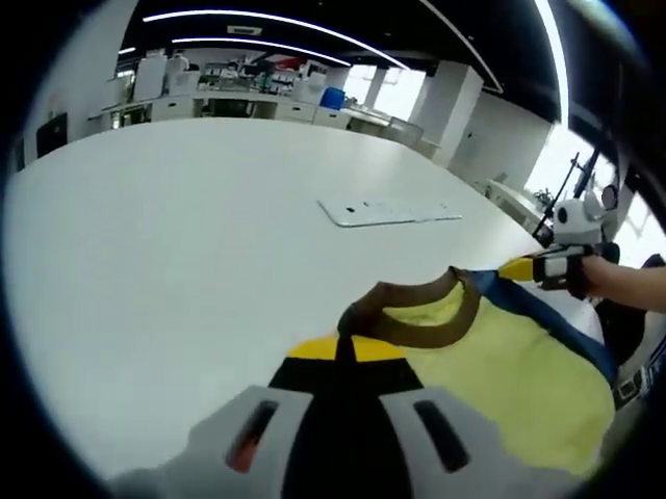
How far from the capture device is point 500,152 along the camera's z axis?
353.9cm

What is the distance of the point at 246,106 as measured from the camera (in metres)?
2.321

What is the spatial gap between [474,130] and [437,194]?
5079 mm

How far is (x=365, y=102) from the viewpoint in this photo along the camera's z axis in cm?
556.1

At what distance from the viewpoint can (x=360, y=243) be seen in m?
0.218

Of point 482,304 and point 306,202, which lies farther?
point 306,202

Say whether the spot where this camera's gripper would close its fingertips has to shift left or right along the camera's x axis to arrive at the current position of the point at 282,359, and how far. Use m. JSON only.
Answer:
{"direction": "left", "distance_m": 0.032}

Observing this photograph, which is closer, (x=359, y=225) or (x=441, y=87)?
(x=359, y=225)

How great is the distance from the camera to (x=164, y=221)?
15.6cm

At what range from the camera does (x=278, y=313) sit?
0.132 meters

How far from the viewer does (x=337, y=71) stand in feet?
19.562

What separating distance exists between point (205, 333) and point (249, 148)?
0.356 meters

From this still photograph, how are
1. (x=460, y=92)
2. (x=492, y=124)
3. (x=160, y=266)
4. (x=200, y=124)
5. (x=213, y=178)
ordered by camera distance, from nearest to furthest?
(x=160, y=266) < (x=213, y=178) < (x=200, y=124) < (x=460, y=92) < (x=492, y=124)

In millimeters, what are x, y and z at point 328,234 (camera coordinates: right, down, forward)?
(-14, -8, 215)

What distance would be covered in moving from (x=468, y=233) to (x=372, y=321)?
0.298 m

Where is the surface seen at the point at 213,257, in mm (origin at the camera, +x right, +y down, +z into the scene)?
(-100, 12, 148)

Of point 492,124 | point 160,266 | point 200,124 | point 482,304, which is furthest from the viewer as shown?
point 492,124

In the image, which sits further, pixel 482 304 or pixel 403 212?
pixel 403 212

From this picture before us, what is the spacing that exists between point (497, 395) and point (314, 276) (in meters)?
0.178

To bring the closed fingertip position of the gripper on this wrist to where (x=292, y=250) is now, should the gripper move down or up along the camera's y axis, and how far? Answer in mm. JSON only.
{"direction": "up", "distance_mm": 44}

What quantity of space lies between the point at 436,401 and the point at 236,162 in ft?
1.160

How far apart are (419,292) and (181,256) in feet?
0.644

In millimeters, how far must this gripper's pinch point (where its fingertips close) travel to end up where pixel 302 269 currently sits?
61

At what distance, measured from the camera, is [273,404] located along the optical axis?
0.055 meters

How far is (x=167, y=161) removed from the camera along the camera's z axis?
243 millimetres

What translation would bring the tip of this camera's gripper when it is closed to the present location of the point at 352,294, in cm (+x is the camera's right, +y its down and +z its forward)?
(1.0, -1.1, 3.9)

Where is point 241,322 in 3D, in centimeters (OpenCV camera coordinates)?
(-6.2, 4.9, 11.8)
